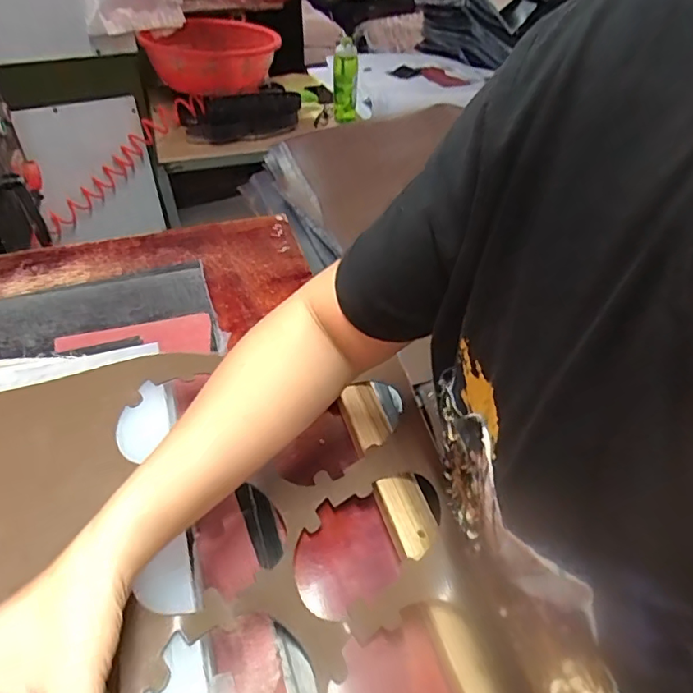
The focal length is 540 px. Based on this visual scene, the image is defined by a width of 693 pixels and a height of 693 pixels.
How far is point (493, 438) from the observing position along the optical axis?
0.253 metres

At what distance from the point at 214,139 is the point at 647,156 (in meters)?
1.477

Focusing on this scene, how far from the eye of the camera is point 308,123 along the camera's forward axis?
1.739m

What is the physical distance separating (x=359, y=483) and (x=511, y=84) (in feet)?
1.025

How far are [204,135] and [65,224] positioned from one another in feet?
1.949

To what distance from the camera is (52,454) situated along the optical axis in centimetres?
40.4

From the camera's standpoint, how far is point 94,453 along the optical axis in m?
0.401

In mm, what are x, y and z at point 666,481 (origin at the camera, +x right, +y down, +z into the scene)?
(107, 45, 180)

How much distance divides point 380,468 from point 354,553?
6.8 centimetres

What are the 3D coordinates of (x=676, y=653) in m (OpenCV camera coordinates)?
(0.105, 0.098, 0.171)

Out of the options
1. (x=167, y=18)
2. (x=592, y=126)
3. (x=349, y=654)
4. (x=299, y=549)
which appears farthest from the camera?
(x=167, y=18)

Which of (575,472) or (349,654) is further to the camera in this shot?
(349,654)

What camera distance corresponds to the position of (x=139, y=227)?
6.230ft

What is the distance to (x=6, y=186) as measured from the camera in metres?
0.798

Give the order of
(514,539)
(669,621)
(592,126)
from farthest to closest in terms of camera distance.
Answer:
(514,539) → (592,126) → (669,621)

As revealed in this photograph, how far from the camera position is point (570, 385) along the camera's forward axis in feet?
0.707

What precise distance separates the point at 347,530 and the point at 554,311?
27.4 cm

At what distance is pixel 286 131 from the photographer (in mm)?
1615

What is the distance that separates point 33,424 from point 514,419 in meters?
0.370

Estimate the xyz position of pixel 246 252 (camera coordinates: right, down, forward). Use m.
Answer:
(-0.131, -0.123, 0.707)

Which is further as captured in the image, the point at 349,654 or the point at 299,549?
the point at 299,549

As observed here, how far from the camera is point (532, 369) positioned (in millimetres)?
234
